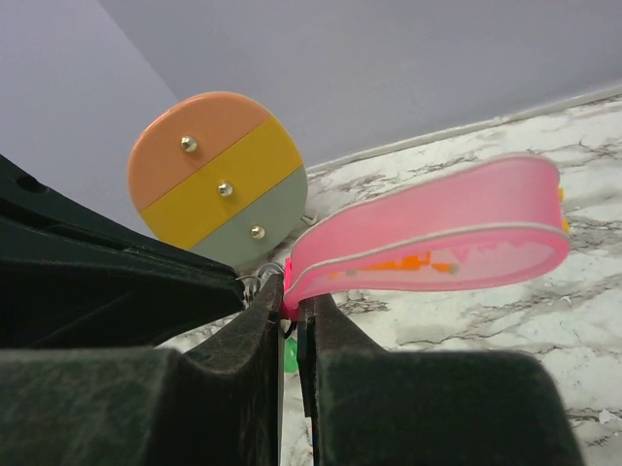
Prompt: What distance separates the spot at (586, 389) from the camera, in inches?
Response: Approx. 9.3 inches.

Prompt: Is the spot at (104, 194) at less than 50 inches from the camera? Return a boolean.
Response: True

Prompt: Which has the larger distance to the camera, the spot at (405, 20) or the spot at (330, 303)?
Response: The spot at (405, 20).

